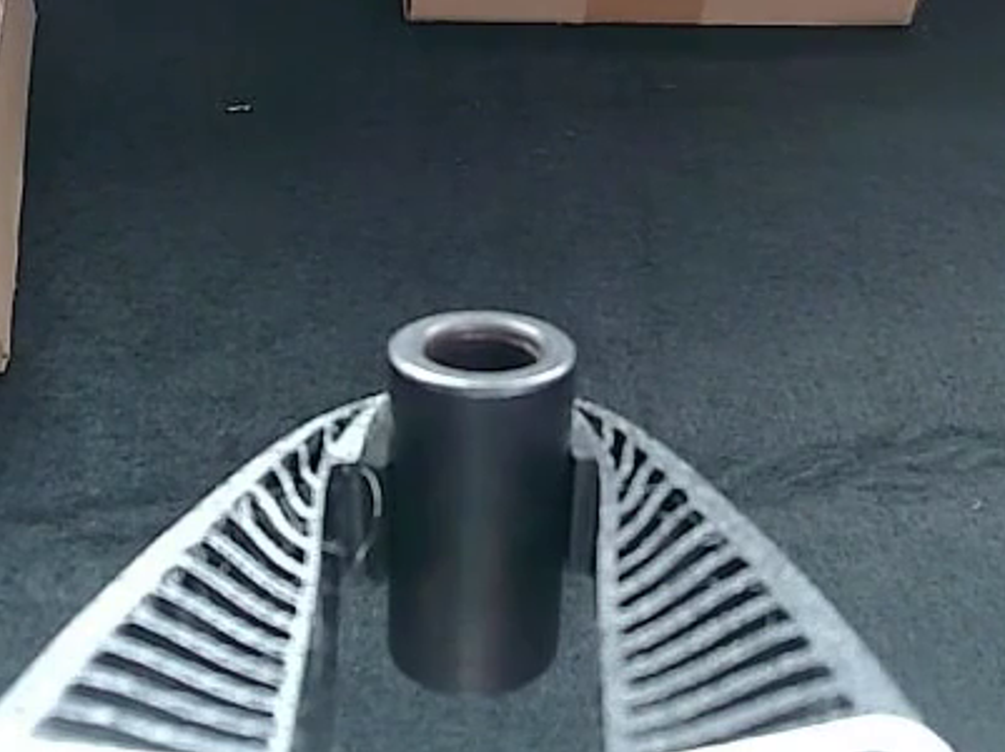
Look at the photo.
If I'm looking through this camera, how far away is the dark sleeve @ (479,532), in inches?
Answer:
approximately 5 in
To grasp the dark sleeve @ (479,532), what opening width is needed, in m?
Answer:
approximately 0.02 m
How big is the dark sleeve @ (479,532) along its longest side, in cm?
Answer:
approximately 4 cm
